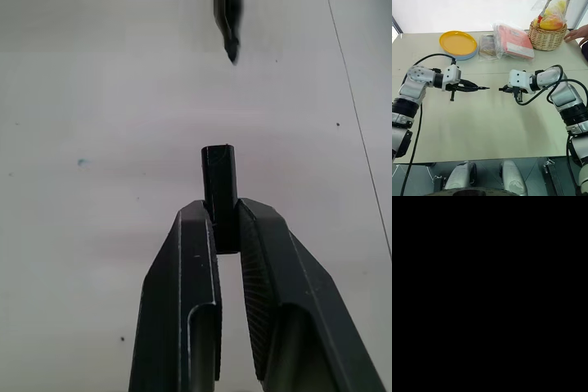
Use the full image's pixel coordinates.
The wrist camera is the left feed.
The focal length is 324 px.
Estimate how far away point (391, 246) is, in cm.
23.0
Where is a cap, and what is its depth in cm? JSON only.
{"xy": [218, 176], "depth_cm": 9.9}
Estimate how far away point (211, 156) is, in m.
0.099
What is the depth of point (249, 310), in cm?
7.7
